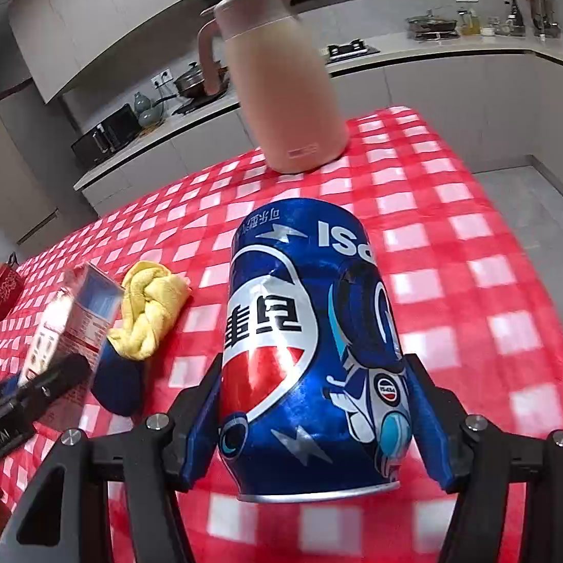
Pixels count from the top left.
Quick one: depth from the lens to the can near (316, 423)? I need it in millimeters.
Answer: 77 mm
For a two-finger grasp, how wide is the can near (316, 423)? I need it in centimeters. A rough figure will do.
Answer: 6 cm
